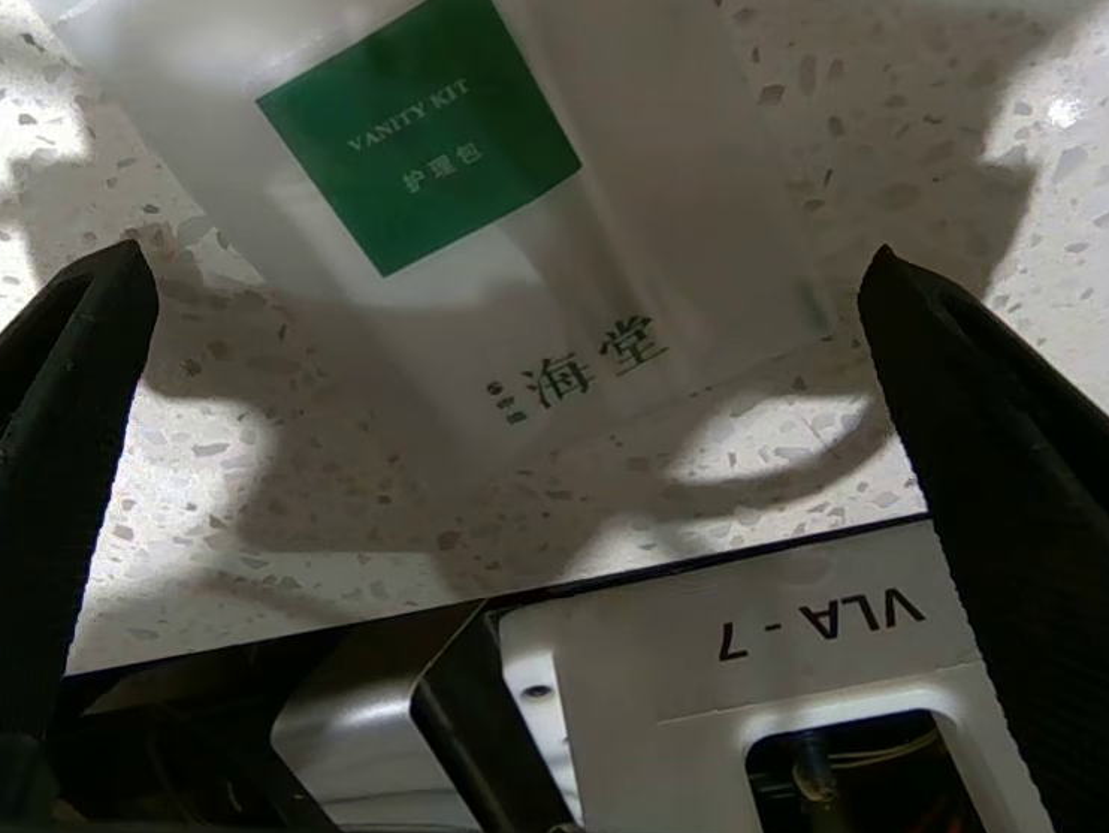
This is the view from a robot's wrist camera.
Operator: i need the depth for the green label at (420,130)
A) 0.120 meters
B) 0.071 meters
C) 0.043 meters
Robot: A)
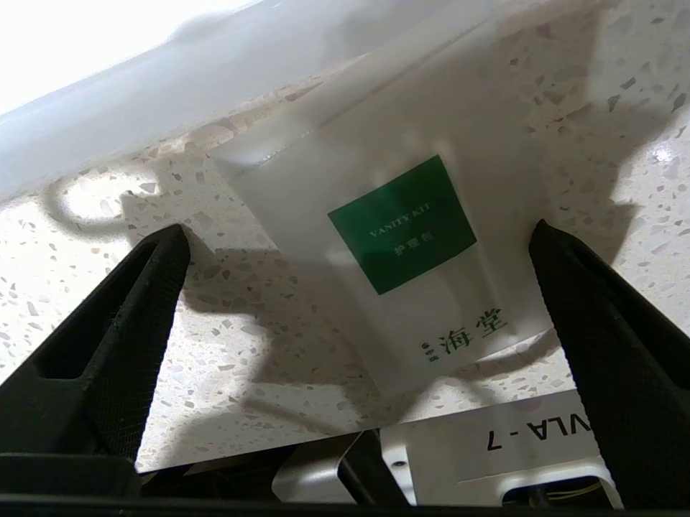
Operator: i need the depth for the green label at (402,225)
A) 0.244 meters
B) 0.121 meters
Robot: B)
